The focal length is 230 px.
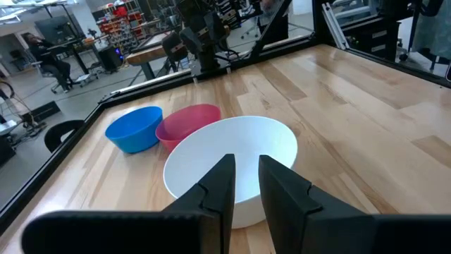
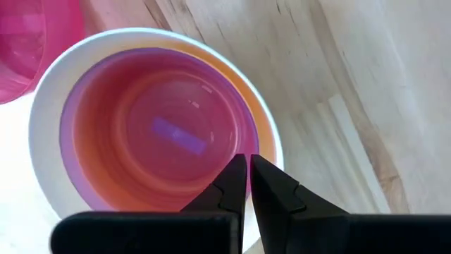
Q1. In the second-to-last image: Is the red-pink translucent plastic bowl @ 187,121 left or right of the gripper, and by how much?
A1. 93 mm left

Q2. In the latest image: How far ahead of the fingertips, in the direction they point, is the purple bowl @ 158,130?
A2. 67 mm

